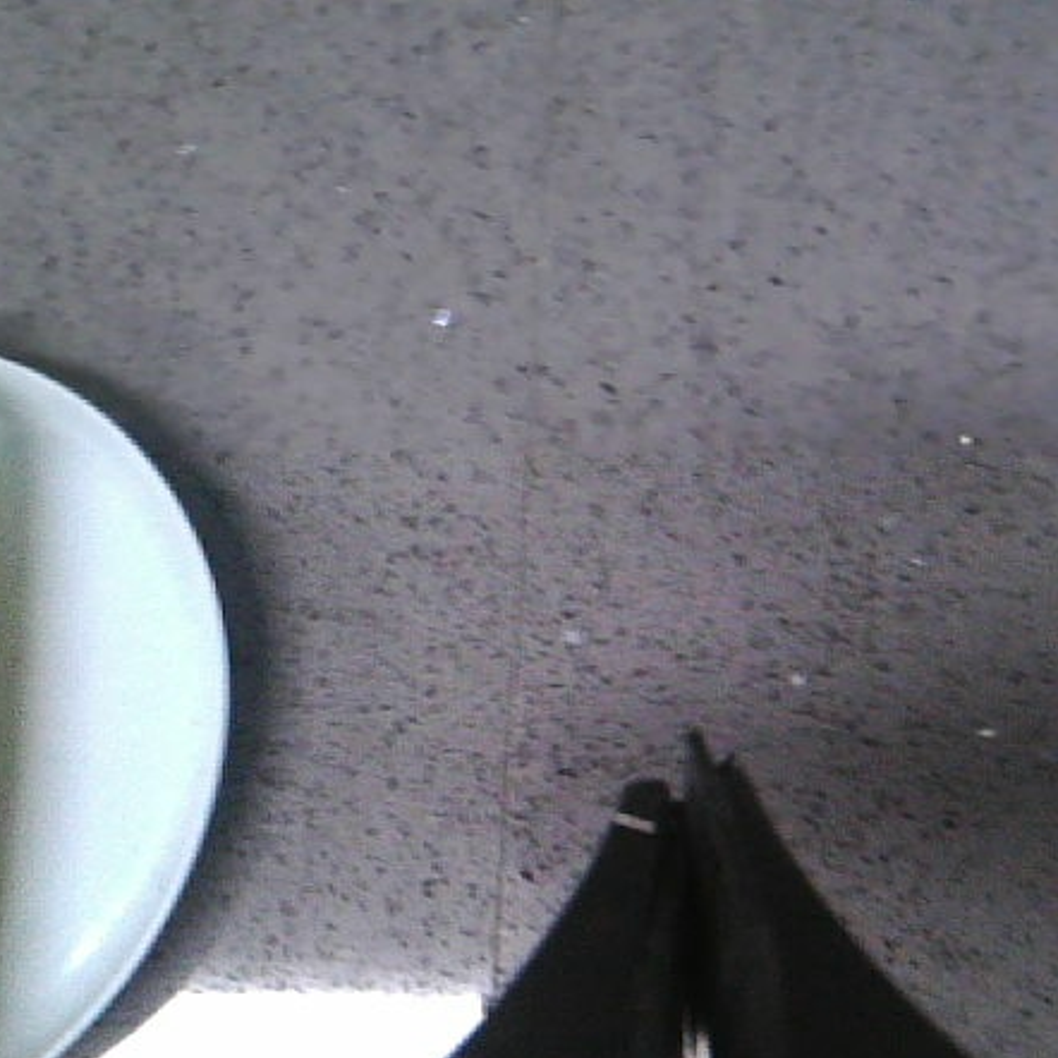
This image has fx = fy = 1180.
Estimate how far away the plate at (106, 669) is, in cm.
25.7
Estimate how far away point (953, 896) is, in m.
0.265
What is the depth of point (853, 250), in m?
0.298
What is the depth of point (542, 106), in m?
0.310
